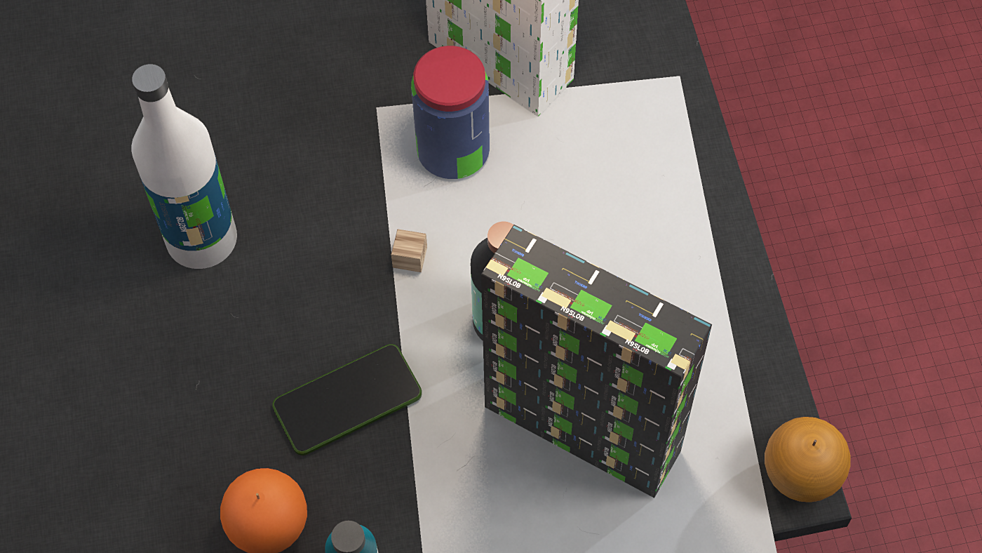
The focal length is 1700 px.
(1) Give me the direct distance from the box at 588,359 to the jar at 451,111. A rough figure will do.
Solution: 0.4 metres
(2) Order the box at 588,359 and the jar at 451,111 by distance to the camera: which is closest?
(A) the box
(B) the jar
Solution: (A)
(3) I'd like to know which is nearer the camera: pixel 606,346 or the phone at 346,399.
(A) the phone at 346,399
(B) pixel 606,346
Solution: (B)
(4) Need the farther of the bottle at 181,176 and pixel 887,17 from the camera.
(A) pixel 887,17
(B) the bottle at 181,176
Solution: (A)
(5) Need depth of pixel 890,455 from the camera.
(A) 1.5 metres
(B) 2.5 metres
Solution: (B)
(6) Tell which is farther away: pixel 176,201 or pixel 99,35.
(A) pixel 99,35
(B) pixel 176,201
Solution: (A)
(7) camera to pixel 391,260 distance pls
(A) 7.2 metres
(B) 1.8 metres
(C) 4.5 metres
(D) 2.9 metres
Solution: (B)
